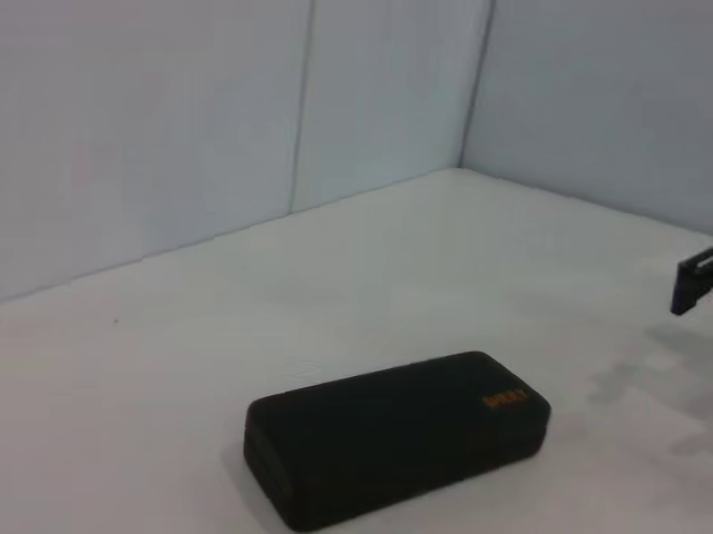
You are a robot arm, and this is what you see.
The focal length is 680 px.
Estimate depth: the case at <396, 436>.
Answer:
approximately 33.9 cm
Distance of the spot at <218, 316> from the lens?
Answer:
approximately 49.1 cm
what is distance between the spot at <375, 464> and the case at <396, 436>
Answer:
approximately 2.3 cm
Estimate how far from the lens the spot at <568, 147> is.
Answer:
approximately 90.8 cm
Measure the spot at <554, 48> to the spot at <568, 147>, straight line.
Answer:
approximately 12.9 cm
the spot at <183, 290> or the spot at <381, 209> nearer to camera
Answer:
the spot at <183, 290>
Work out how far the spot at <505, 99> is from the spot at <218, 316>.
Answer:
approximately 60.6 cm
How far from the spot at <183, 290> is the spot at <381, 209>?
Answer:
approximately 30.5 cm
